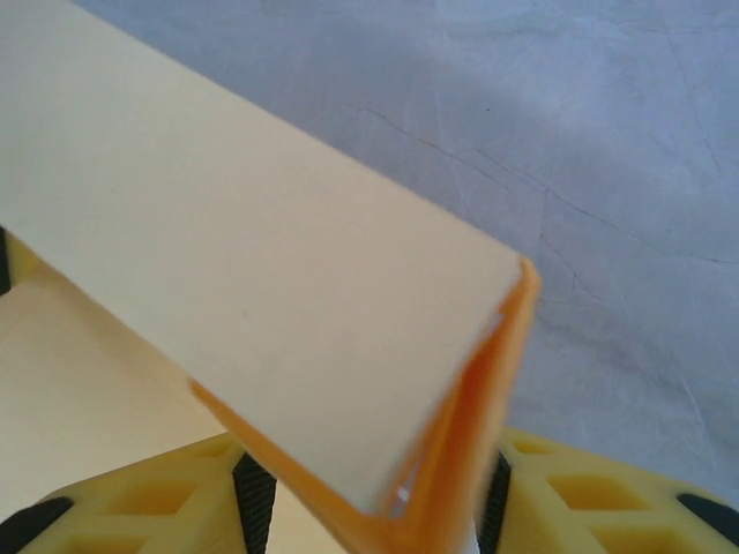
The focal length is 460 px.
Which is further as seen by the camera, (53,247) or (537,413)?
(537,413)

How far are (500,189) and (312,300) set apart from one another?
119 mm

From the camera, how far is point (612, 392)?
0.474 ft

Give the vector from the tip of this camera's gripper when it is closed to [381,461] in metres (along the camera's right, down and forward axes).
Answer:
(0.001, -0.012, -0.035)

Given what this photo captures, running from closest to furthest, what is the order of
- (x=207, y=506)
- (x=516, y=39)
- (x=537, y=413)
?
1. (x=207, y=506)
2. (x=537, y=413)
3. (x=516, y=39)

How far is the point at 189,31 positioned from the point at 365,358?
202mm

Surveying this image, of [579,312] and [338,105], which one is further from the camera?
[338,105]

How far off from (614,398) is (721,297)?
0.05 m

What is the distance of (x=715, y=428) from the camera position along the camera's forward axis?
0.14 metres

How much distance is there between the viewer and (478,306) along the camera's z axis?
64 millimetres

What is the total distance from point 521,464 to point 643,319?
10.3 cm

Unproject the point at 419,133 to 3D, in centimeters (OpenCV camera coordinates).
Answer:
(2.1, -5.6, 17.4)

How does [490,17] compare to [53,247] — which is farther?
[490,17]

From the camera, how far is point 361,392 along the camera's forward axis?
61 millimetres

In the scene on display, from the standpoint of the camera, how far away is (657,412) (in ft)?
0.46

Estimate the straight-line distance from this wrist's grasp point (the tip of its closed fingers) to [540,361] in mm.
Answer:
81

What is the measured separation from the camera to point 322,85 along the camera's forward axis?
0.18 meters

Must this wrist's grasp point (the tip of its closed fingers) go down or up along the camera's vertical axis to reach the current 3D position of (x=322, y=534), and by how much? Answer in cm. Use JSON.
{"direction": "down", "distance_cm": 5.0}

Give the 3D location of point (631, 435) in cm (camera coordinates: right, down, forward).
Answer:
(8.4, 4.9, 14.1)

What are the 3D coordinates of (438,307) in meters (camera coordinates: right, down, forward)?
(0.010, 0.004, 0.064)

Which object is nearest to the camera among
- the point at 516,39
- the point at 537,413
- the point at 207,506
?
the point at 207,506

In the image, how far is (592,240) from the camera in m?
0.15

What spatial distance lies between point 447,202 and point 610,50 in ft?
0.28

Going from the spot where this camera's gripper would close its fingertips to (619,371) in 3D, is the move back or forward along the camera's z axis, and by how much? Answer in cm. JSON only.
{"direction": "forward", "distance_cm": 5.3}

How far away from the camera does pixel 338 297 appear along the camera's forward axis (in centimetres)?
6.6

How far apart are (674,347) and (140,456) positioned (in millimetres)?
189

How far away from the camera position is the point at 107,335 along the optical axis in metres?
0.18
